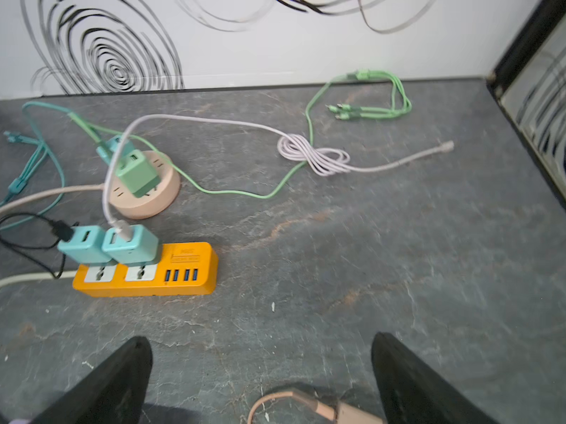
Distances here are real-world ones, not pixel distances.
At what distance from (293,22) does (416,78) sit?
25.6 cm

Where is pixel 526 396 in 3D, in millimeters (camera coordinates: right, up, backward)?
(206, -147, -225)

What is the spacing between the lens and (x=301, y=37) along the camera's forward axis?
0.436 metres

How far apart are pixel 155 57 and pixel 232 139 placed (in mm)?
268

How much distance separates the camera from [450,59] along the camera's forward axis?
0.458 meters

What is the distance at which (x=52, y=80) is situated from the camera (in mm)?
512

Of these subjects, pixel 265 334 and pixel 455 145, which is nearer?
pixel 265 334

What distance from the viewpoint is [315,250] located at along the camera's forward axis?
0.967 ft

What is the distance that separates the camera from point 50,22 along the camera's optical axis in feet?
1.396

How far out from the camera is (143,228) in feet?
0.758

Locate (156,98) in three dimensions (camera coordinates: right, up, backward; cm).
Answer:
(-26.5, 22.2, -46.8)

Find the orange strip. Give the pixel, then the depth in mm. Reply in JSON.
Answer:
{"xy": [145, 279], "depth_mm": 249}

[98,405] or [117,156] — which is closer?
[98,405]

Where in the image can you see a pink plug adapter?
(351,412)

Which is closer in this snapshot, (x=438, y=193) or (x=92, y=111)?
(x=438, y=193)

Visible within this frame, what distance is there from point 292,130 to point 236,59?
20.2 centimetres

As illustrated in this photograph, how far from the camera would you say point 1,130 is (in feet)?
1.449

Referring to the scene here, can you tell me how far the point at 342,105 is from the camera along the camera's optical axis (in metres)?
0.416

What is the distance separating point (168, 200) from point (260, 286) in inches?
6.94
